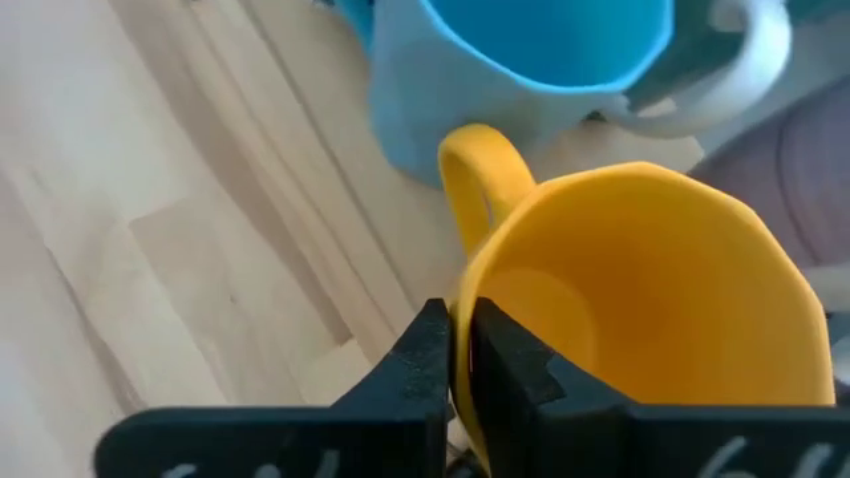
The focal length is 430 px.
Would you say the yellow-orange ceramic mug at (683, 314) is left or right of the gripper? -> The yellow-orange ceramic mug at (683, 314)? right.
What move in the plane at right angles to the fingers makes the tool tip face the blue mug at (473, 84) head-on (inches)? -> Shift 0.2 inches to the right and 2.2 inches up.
Where does the handle at (753, 72) sit, left or right, with respect to the gripper? -> The answer is right.
At what distance from the camera does the handle at (753, 72) appear (inches)? -> About 5.3 inches from the camera.
